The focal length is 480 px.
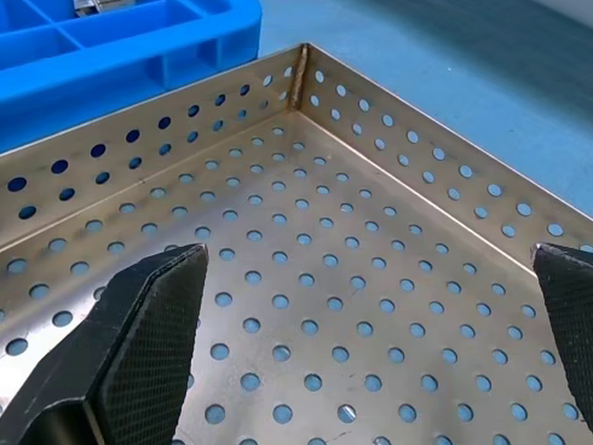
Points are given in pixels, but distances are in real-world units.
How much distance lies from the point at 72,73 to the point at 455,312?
0.537ft

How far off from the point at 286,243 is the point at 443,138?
0.278 feet

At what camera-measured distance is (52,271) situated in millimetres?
171

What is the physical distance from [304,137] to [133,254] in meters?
0.11

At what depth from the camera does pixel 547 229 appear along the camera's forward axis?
198mm

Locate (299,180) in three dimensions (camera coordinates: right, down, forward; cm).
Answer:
(0.2, -2.0, 22.5)

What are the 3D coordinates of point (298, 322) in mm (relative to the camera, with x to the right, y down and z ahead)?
(1, 36, 175)

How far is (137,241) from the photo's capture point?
18.6 cm

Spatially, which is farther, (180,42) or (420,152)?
(420,152)

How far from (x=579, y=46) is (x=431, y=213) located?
0.850ft

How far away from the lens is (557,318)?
0.294 ft

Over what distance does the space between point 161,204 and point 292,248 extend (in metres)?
0.06

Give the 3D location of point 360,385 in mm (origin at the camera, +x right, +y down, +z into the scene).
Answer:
(22, 55, 163)

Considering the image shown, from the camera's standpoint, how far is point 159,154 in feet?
0.67

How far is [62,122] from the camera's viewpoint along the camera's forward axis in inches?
6.62

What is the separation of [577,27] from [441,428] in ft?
1.27

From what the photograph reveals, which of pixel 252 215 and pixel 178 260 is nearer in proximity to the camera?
pixel 178 260

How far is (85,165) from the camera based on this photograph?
0.18 m

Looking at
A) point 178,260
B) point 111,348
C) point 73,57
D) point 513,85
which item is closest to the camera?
point 111,348

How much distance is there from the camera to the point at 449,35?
1.140 ft

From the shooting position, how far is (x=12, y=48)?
0.20m

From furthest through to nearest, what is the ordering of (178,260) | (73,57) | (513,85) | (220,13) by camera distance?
1. (513,85)
2. (220,13)
3. (73,57)
4. (178,260)

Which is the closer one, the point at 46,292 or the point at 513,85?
the point at 46,292
